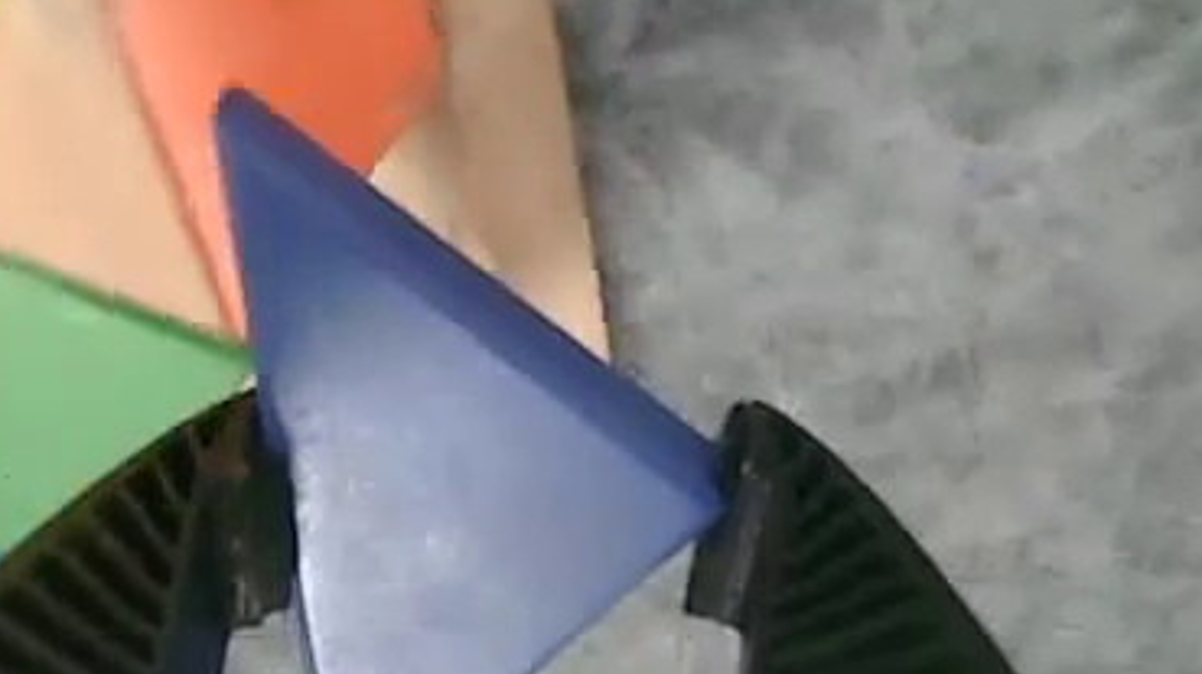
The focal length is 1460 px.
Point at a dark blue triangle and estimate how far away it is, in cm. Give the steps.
Position in the image: (486, 480)
Endpoints: (287, 461), (649, 398)
Size in the image = √((649 − 287)² + (461 − 398)²) = 367 px
Physical size ≈ 2.9 cm
Depth = focal length × physical size / size in the image = 1460 × 2.9 / 367 = 11.5 cm
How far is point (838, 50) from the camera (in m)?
0.14
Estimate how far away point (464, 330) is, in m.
0.11
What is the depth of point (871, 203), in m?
0.15
